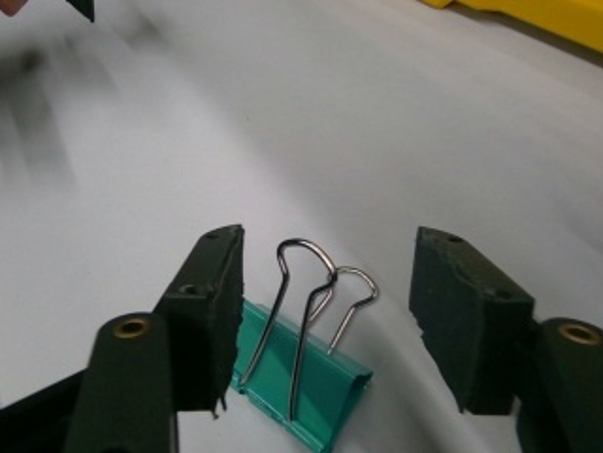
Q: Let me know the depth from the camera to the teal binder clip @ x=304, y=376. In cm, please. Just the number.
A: 11.0
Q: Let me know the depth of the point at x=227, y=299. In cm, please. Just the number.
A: 7.8
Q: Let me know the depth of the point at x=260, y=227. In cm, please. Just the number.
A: 16.1
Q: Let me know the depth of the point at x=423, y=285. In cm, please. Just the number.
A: 9.5
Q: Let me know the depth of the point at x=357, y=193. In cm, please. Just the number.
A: 15.9
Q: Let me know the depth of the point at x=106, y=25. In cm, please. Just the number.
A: 28.7
